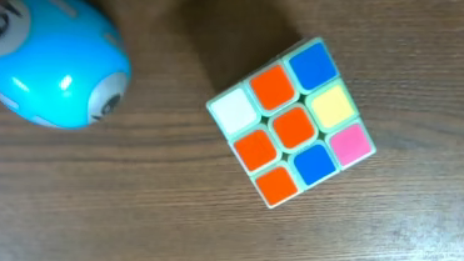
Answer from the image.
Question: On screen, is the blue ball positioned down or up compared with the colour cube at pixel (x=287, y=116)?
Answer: Up.

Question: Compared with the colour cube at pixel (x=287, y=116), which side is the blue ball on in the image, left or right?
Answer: Left.

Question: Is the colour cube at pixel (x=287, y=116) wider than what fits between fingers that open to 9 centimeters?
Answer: No.

